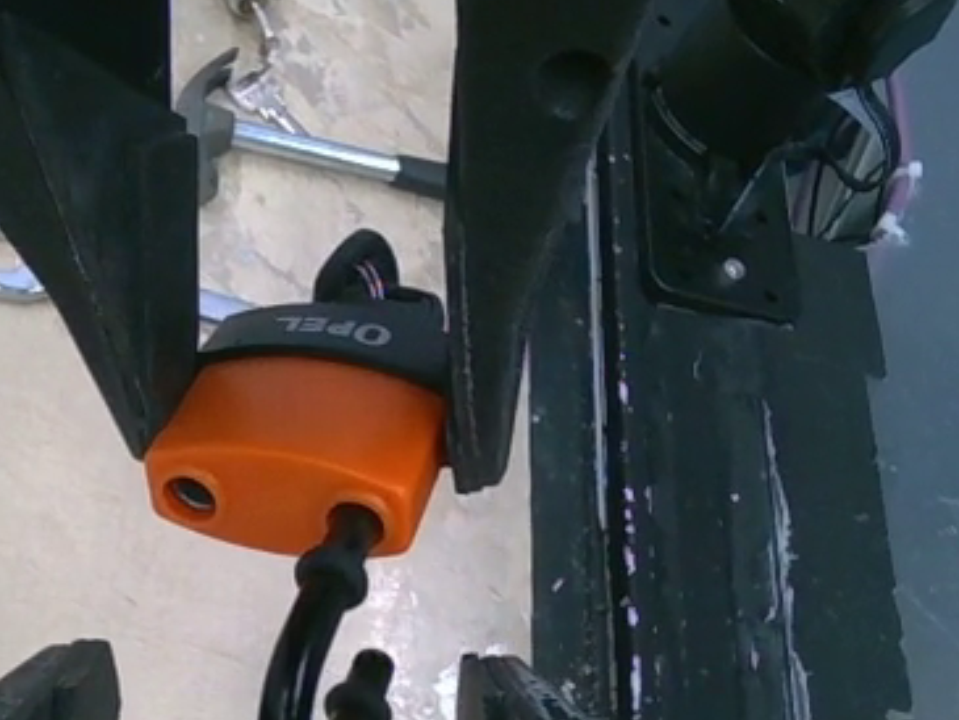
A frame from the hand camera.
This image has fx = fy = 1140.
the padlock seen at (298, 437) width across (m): 0.043
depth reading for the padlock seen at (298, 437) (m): 0.168
